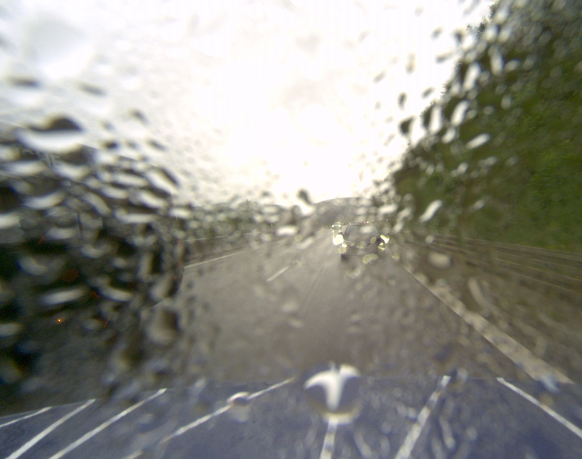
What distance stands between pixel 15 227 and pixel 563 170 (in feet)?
39.7

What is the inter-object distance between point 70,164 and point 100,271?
1283 mm

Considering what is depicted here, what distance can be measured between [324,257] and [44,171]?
1131 cm

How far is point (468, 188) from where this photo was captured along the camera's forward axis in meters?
15.1

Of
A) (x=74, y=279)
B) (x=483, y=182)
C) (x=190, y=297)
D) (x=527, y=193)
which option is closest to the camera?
(x=74, y=279)

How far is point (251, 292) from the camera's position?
7.80m

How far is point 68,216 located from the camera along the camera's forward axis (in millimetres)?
3835

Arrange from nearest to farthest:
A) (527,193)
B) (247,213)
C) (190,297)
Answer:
(190,297) → (527,193) → (247,213)

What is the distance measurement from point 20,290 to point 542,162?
41.0 ft

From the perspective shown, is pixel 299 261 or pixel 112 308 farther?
pixel 299 261

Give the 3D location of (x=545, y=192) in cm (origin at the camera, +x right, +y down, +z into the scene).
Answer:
(875, -124, 896)

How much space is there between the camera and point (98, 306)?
13.3 feet

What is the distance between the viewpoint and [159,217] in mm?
5445

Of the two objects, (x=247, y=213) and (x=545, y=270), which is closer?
(x=545, y=270)

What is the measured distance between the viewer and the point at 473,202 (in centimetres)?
1367

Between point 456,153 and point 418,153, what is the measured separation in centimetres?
2278

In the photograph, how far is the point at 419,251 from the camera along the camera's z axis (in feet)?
39.5

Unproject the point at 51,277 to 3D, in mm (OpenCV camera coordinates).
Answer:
(-2277, 469, 3473)

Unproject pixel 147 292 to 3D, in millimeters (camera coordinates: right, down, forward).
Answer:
(-1998, 922, 4895)

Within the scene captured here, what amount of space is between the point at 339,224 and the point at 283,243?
39.2 metres

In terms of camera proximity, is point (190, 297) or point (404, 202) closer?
point (190, 297)

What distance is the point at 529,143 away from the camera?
11442 mm

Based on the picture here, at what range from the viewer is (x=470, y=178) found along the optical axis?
1530 centimetres
